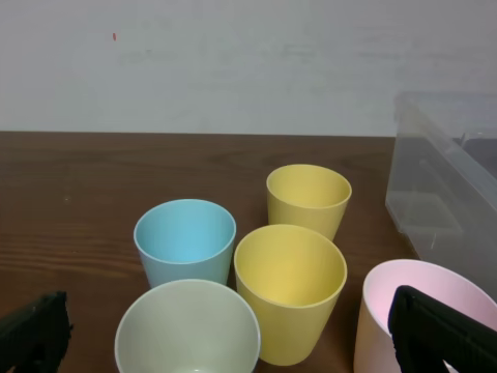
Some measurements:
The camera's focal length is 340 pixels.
Q1. Horizontal alignment with the pink cup requires moving which way, left or right?
a. left
b. right
A1. b

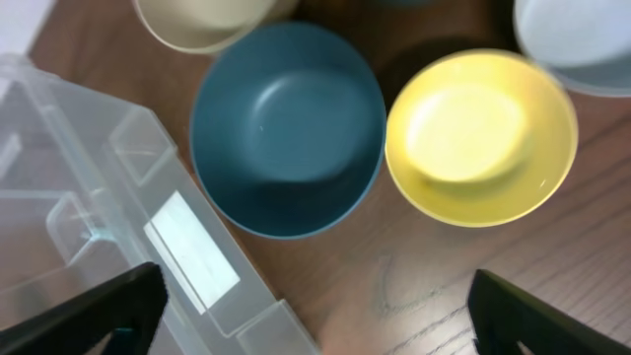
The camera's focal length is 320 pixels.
Q2. Horizontal alignment with the dark blue bowl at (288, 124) requires moving which way, left or right?
a. left
b. right
A2. a

